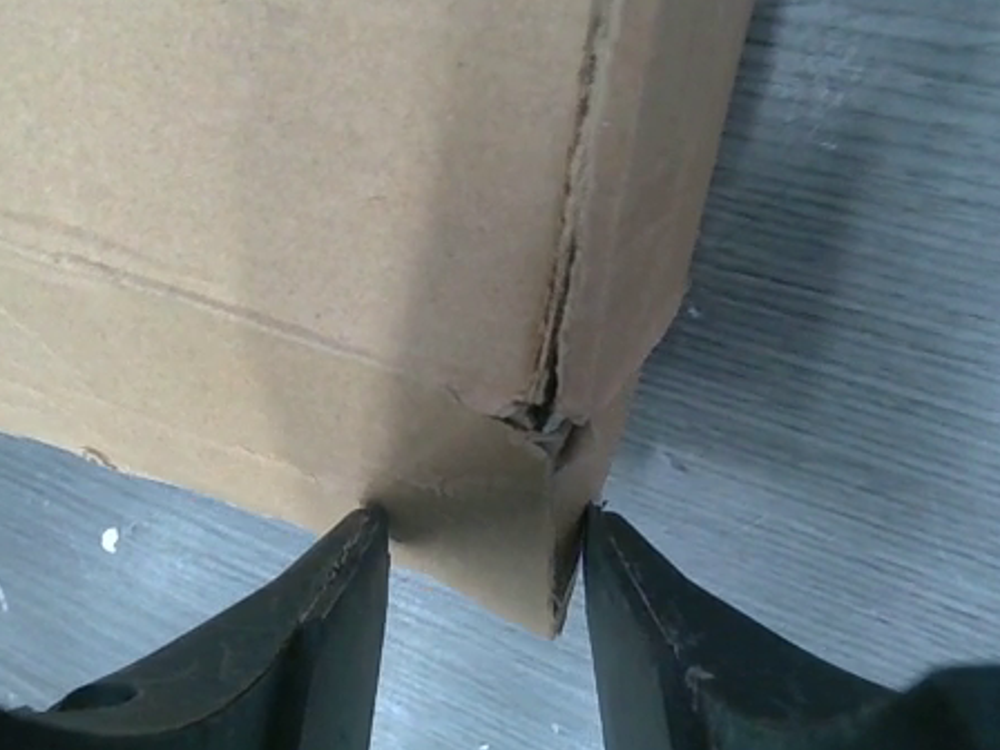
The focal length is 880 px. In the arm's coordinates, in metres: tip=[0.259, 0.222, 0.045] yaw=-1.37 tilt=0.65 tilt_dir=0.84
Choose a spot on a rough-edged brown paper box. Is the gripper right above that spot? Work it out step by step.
Rough-edged brown paper box: at (273, 190)
Spot straight below the gripper: (479, 523)
Gap right in the image ~ -0.014 m
Gap up in the image ~ 0.058 m
Image right, in the arm's axes = (cos(yaw), sin(yaw)) = (cos(-1.37), sin(-1.37)) = (0.199, -0.980)
Image up, in the arm's axes = (-sin(yaw), cos(yaw)) = (0.980, 0.199)
Move = gap right * image right + gap up * image up = -0.014 * (0.199, -0.980) + 0.058 * (0.980, 0.199) = (0.054, 0.025) m
Goal = tip + move = (0.259, 0.222) + (0.054, 0.025) = (0.313, 0.247) m
Length of the move = sqrt(0.054**2 + 0.025**2) = 0.060 m
Lined up (within 0.02 m)? 0.060 >= 0.02, so no
